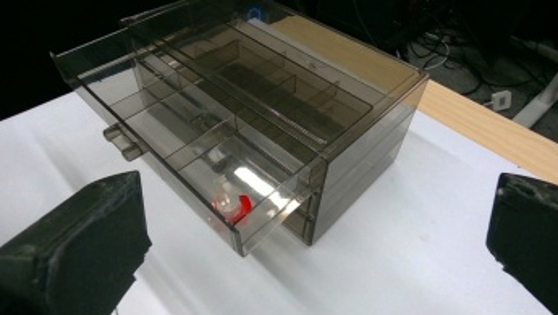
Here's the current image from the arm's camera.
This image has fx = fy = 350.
Report the point-to-point distance between the handle located at [123, 142] and the spot at [329, 209]. Give it in mm.
About 151 mm
Is it more than 580 mm from the camera to the handle located at [123, 142]? Yes or no?
No
Could you work out the distance between the spot at [505, 142] and the spot at [445, 272] in mm?
About 213 mm
At what distance from the camera does the spot at [329, 209] appear in mm?
About 259 mm
What's the depth of the spot at [541, 259] in this frame in mm?
About 72 mm
Is the spot at [342, 58] or the spot at [505, 142] the nearer one?
The spot at [342, 58]
The spot at [385, 180] and the spot at [317, 201]: which of them is farther from the lens?
The spot at [385, 180]
From this vantage point, how far off is the spot at [445, 272] in mm?
About 268 mm
